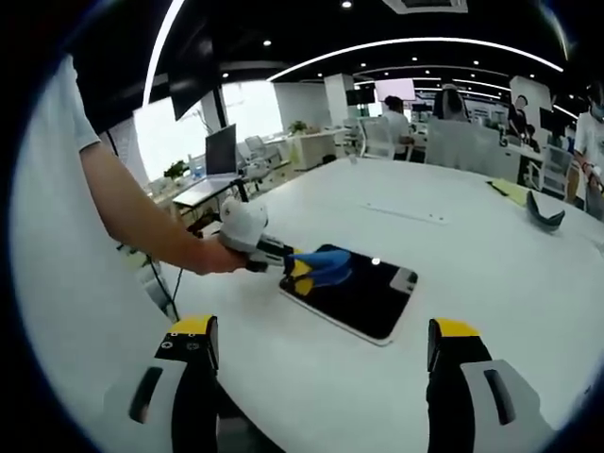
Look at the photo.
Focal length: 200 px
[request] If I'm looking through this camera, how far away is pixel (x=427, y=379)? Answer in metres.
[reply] Maybe 0.173 metres.
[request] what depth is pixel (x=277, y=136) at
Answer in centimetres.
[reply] 492.7 centimetres, roughly.
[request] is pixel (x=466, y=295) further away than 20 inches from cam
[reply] No
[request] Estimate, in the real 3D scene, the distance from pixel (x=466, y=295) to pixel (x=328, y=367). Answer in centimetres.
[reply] Somewhere around 26.2 centimetres.
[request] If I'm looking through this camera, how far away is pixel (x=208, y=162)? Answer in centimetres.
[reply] Somewhere near 95.1 centimetres.
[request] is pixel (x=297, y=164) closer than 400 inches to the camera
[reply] Yes
